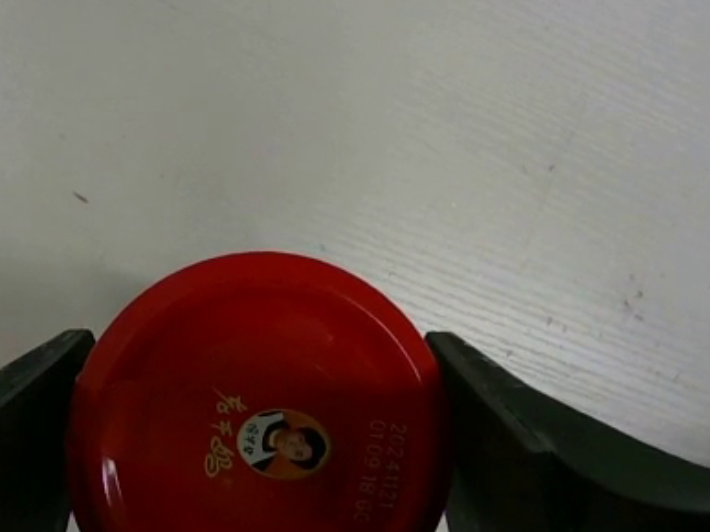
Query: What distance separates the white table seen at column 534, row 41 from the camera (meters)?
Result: 0.283 m
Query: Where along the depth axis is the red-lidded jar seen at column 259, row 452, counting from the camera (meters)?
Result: 0.118 m
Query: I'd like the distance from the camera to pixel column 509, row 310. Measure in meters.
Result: 0.272 m
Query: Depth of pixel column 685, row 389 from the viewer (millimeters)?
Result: 285 mm
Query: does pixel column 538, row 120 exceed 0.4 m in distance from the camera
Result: Nope
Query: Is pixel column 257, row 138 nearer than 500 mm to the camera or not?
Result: Yep
